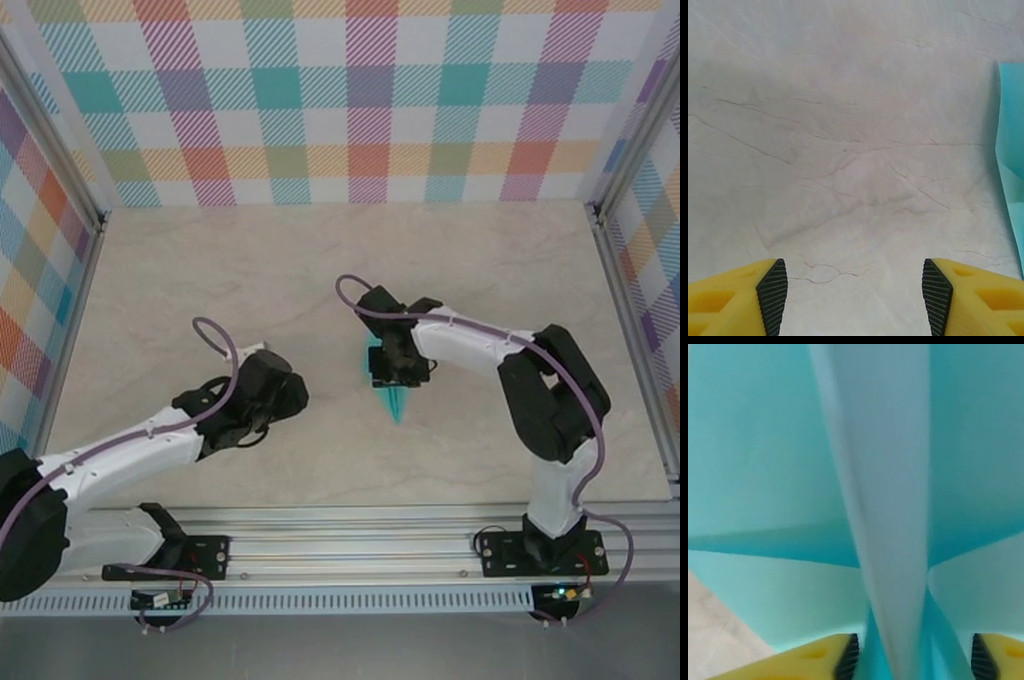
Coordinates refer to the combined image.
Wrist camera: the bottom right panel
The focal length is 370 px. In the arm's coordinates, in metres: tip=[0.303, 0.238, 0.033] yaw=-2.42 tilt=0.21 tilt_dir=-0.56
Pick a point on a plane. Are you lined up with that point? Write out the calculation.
Plane: at (894, 472)
Going straight down, the gripper lands at: (915, 652)
Error right in the picture ≈ -0.006 m
Error up in the picture ≈ 0.044 m
Picture right, in the arm's axes = (cos(yaw), sin(yaw)) = (cos(-2.42), sin(-2.42)) = (-0.751, -0.661)
Picture up, in the arm's axes = (-sin(yaw), cos(yaw)) = (0.661, -0.751)
Move = error right × picture right + error up × picture up = -0.006 × (-0.751, -0.661) + 0.044 × (0.661, -0.751) = (0.034, -0.029) m
New position = tip + move = (0.303, 0.238) + (0.034, -0.029) = (0.337, 0.209) m
Distance to move = √(0.034² + (-0.029)²) = 0.045 m
Lined up (within 0.02 m)? 0.045 ≥ 0.02, so no
